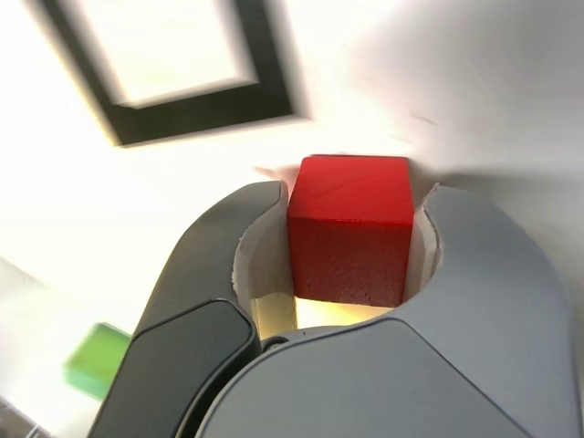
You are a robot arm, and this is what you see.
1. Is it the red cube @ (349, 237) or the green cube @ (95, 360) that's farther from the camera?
green cube
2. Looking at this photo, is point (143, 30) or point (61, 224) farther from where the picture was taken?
point (61, 224)
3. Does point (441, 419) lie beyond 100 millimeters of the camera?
no
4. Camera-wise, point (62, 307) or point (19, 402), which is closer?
point (62, 307)
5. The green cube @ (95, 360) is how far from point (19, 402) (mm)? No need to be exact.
387
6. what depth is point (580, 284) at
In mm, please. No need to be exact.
149
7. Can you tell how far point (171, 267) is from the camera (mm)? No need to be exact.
85
